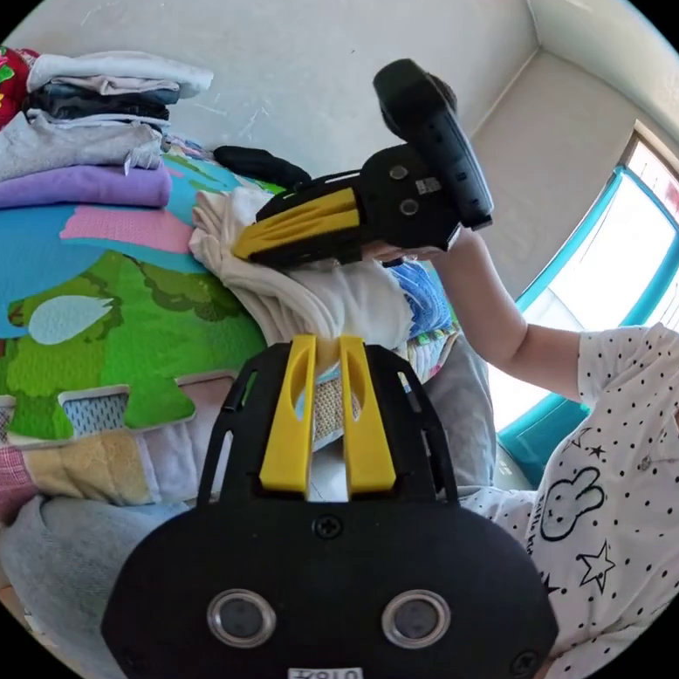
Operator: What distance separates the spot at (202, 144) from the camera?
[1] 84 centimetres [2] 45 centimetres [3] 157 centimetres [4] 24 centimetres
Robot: [1]
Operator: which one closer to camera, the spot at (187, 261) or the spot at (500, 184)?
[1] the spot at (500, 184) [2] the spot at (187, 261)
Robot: [2]
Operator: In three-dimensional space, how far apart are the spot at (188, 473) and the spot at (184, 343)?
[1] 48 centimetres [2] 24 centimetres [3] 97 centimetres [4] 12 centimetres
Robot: [4]
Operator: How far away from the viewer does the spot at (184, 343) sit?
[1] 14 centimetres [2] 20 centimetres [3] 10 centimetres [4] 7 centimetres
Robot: [2]
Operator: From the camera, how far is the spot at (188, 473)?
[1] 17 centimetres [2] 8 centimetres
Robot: [1]
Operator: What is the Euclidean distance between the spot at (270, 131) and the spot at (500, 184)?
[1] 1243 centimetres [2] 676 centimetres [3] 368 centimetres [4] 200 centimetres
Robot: [4]
